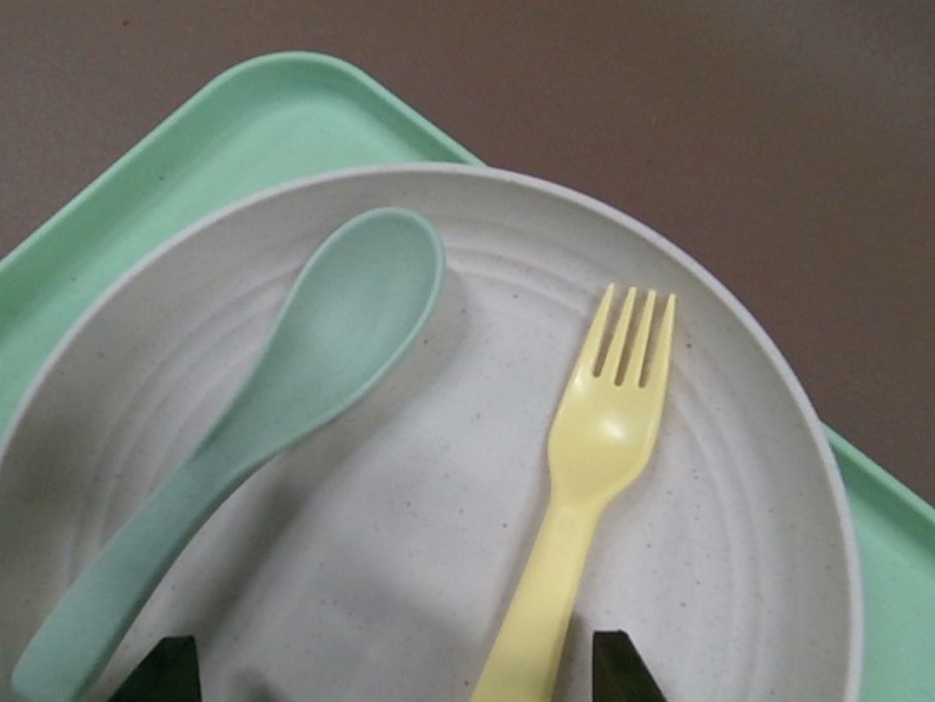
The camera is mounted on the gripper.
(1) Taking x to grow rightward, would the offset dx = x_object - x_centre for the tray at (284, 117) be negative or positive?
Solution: negative
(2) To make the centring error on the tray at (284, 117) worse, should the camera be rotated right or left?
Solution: right
